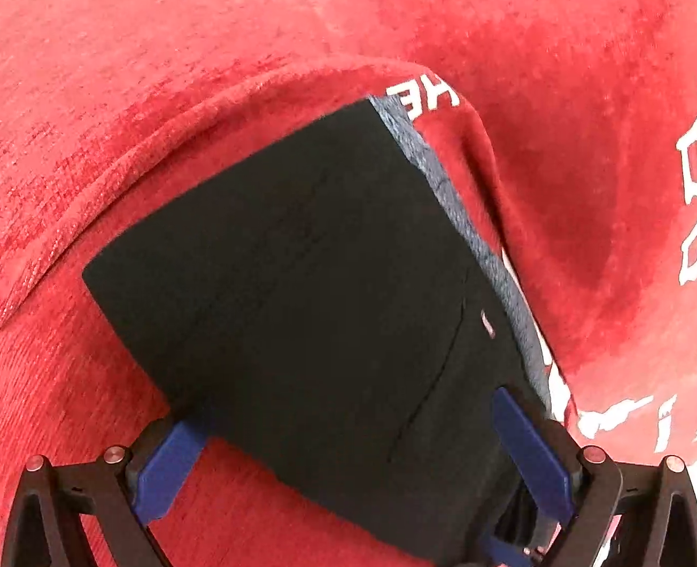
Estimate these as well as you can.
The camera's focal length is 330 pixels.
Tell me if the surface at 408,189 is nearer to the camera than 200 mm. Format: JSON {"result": true}
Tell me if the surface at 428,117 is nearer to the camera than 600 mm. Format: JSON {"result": true}
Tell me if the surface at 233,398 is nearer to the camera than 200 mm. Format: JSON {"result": true}
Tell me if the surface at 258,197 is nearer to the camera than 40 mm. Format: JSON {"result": false}
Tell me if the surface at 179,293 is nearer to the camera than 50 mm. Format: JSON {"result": false}
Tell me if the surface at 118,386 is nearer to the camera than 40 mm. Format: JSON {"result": false}
